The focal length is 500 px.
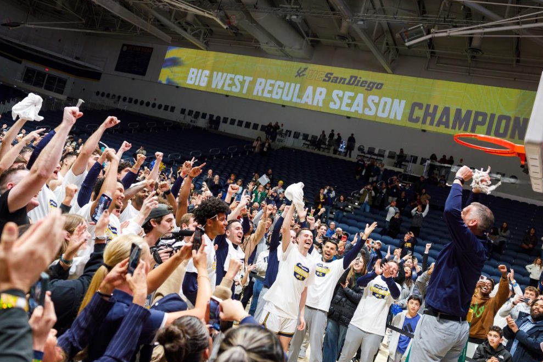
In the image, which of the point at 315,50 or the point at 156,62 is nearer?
the point at 315,50

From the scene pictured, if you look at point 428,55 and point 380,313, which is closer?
point 380,313

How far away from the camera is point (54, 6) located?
26.9 metres

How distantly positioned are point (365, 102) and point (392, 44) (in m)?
2.95

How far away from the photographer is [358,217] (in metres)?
15.1

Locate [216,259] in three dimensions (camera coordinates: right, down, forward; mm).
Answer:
(-464, 654, 4173)

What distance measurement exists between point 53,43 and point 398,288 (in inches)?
1163

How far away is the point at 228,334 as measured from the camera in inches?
67.8

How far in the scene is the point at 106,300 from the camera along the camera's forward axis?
2120mm

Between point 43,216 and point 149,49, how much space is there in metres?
26.5

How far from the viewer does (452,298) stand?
3380mm

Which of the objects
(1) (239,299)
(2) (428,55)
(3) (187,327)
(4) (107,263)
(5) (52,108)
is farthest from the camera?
(5) (52,108)

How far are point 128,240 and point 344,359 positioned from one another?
390 cm

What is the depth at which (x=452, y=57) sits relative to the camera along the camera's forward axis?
1979 cm

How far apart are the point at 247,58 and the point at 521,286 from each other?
13623 mm

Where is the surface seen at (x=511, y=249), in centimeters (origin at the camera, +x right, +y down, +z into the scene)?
(639, 182, 1351)

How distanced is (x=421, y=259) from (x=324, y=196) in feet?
13.7

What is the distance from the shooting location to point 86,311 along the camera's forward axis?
2.11m

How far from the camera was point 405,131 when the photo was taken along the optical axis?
69.8 feet

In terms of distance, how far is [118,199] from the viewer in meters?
4.06

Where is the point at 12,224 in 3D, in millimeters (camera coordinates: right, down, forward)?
(-556, 94, 1063)

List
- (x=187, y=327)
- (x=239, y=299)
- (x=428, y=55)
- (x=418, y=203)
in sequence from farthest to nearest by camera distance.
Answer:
(x=428, y=55), (x=418, y=203), (x=239, y=299), (x=187, y=327)

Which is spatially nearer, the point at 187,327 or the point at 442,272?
the point at 187,327
